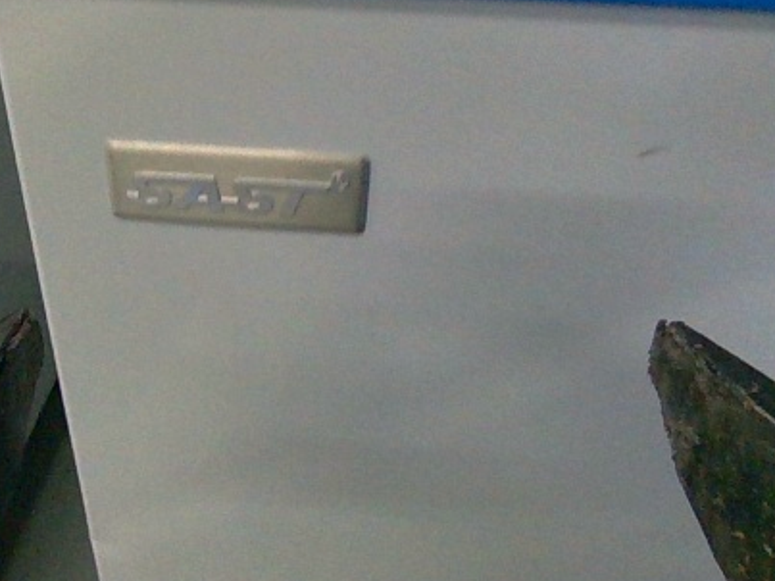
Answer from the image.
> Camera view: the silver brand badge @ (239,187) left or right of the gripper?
Left
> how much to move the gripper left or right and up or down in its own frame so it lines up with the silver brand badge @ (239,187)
2.0cm to the left / 4.8cm down
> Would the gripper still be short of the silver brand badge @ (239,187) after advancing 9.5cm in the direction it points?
Yes
